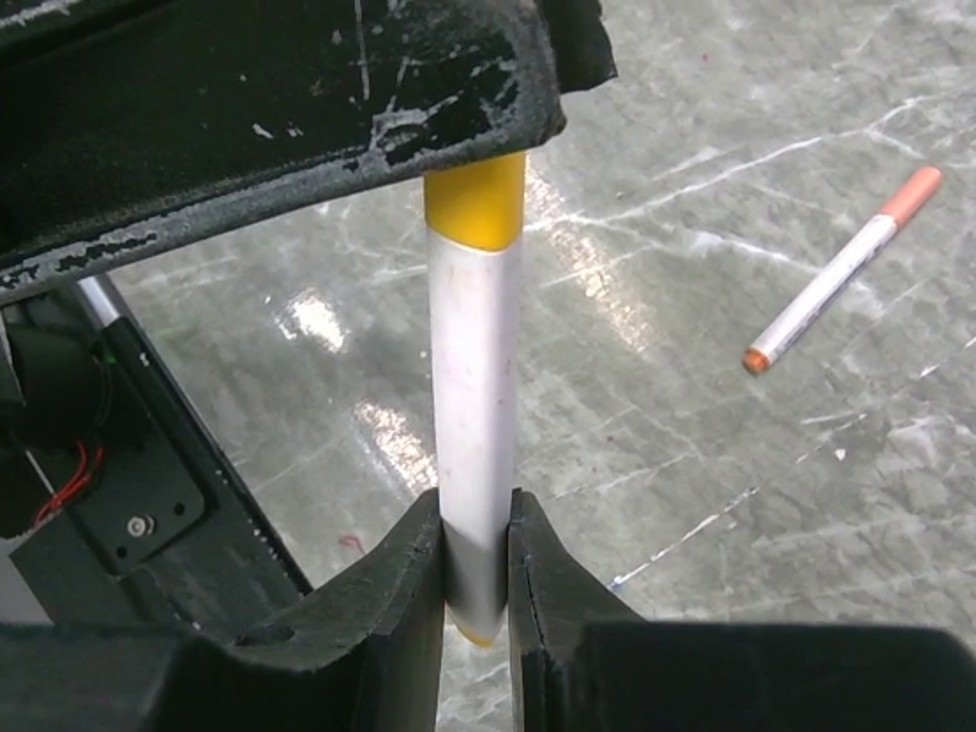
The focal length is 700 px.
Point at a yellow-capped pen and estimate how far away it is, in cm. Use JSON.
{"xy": [475, 201], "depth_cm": 9.1}
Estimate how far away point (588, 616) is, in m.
0.08
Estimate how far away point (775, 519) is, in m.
0.33
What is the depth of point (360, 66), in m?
0.07
